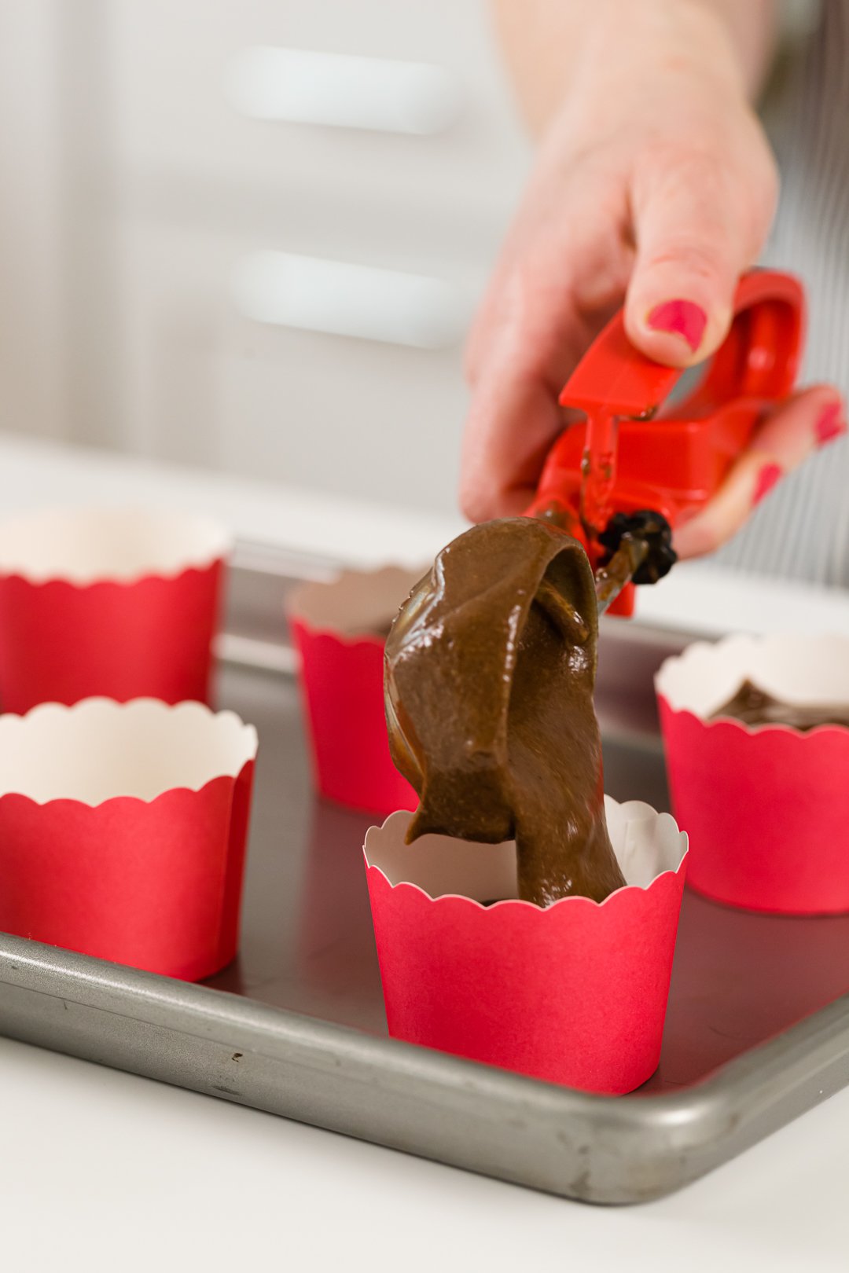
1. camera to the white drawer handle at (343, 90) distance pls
~138.0cm
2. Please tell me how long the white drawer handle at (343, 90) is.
~12.5cm
